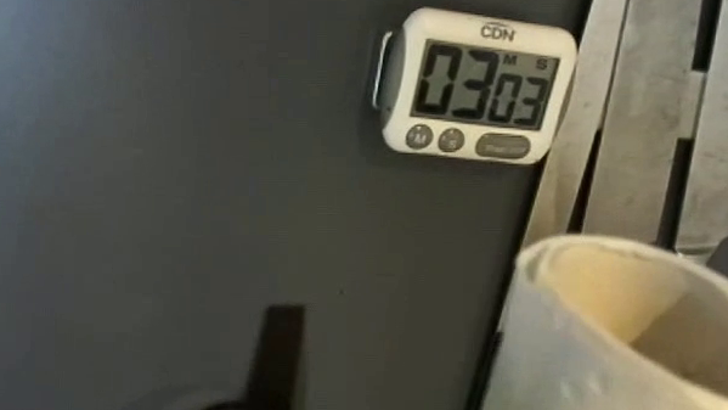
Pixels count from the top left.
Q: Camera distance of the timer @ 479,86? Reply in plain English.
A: 15 inches from the camera.
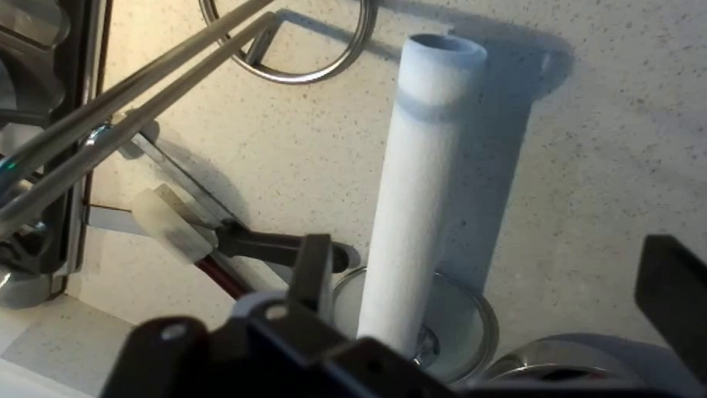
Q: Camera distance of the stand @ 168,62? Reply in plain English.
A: 11 inches from the camera.
